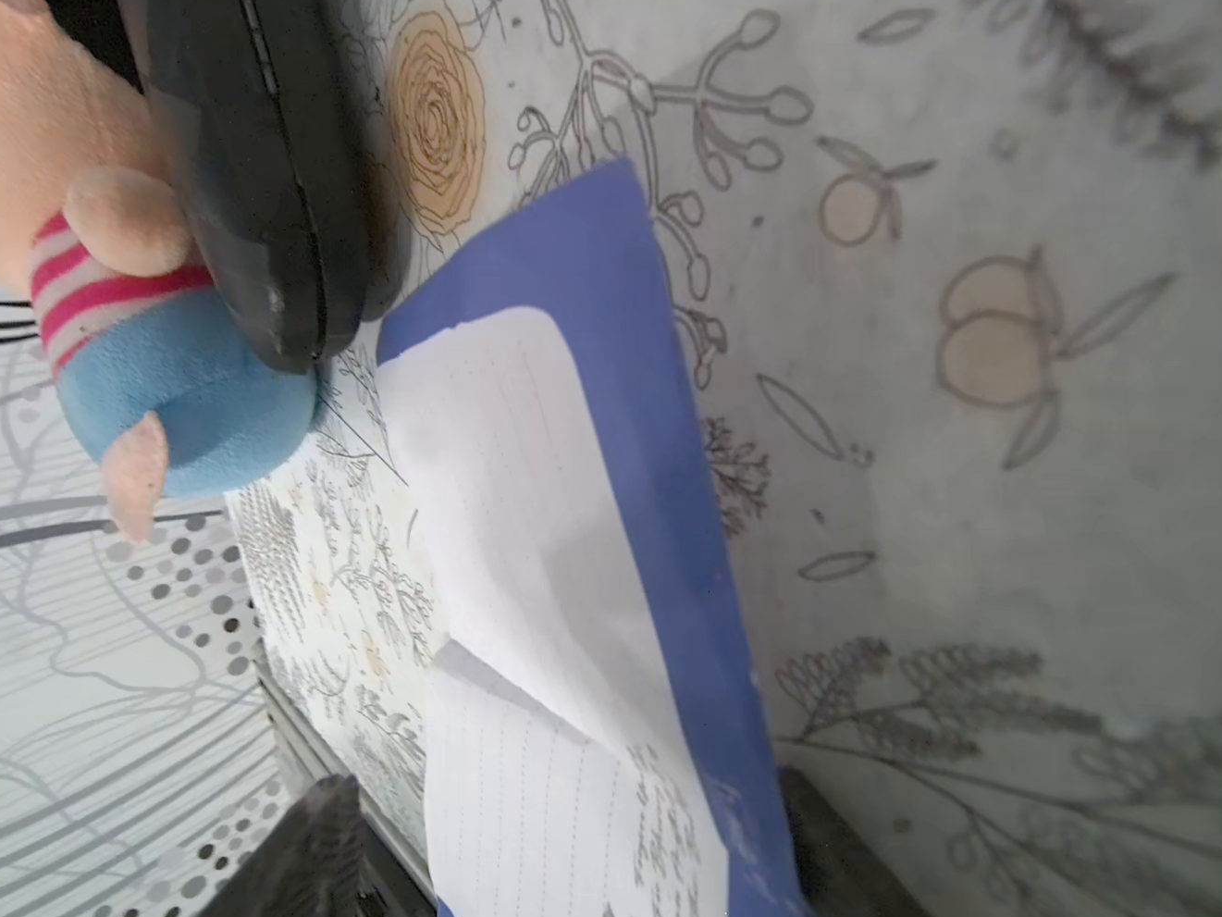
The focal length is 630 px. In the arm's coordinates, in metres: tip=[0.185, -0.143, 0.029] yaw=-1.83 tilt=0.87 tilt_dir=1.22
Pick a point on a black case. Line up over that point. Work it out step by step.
Black case: pixel (247, 129)
Going straight down, the gripper lands at: (645, 721)
Offset right in the image ~ -0.091 m
Offset up in the image ~ 0.091 m
Image right, in the arm's axes = (cos(yaw), sin(yaw)) = (cos(-1.83), sin(-1.83)) = (-0.256, -0.967)
Image up, in the arm's axes = (-sin(yaw), cos(yaw)) = (0.967, -0.256)
Move = offset right * image right + offset up * image up = -0.091 * (-0.256, -0.967) + 0.091 * (0.967, -0.256) = (0.111, 0.065) m
Target = tip + move = (0.185, -0.143) + (0.111, 0.065) = (0.296, -0.078) m
Length of the move = sqrt(0.111**2 + 0.065**2) = 0.129 m
Lined up before moving (within 0.02 m)? 0.129 >= 0.02, so no
